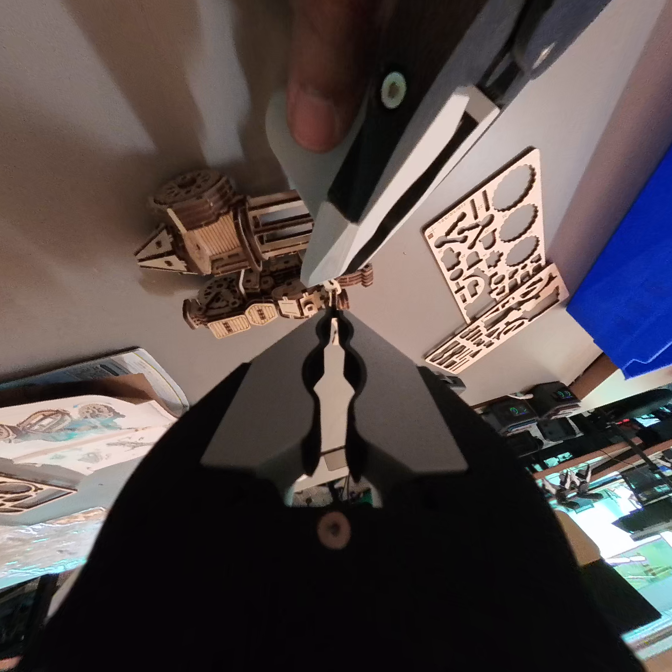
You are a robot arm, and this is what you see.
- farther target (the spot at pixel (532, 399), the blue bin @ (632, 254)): The spot at pixel (532, 399).
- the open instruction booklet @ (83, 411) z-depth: 22 cm.
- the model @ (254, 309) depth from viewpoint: 17 cm.
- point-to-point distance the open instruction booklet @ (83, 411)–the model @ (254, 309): 17 cm.
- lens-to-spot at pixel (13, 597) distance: 281 cm.
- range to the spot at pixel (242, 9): 12 cm.
